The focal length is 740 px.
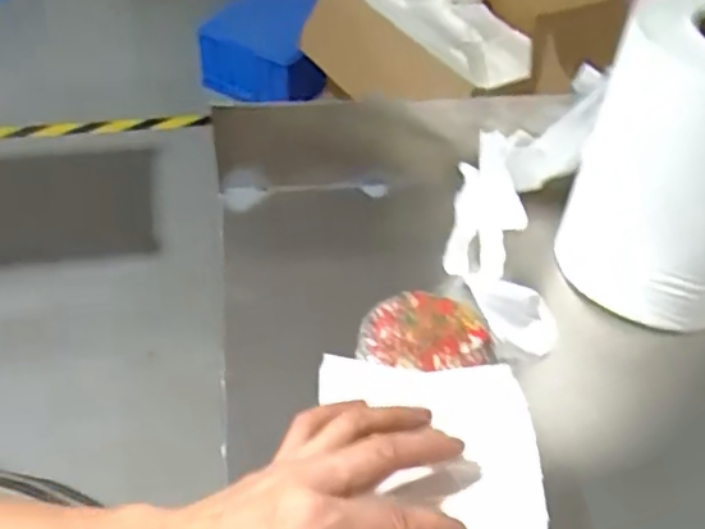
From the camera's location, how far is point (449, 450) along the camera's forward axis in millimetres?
374

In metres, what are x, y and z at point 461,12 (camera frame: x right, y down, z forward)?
(0.318, -0.737, 2.131)

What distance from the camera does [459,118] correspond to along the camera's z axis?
73.3cm

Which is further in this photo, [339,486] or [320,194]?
[320,194]

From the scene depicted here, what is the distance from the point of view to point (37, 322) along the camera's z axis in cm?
186.5

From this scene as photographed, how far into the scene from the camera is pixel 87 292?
6.132ft

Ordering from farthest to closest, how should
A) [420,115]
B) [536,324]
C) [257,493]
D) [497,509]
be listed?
[420,115], [536,324], [497,509], [257,493]

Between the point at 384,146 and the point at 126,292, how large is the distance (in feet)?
4.335

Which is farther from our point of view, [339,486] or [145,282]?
[145,282]

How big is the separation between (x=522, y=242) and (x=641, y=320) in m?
0.174

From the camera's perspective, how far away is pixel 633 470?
1.066m

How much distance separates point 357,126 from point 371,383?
32.4 centimetres

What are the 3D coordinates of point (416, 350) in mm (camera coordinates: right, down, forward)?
(42, 55, 478)

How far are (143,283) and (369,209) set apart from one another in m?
1.259

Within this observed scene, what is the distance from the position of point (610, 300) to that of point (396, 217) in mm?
248

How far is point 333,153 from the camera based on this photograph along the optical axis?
70.4 cm

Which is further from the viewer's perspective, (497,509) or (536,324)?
(536,324)

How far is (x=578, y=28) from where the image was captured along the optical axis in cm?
134.1

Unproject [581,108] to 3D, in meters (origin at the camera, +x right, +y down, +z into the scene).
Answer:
(0.212, -0.145, 0.672)

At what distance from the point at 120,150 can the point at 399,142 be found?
1.731 metres

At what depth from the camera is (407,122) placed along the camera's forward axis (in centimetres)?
71.4

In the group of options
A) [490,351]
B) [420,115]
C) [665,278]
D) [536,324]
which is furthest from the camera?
[420,115]

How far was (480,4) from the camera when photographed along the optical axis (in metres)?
2.010
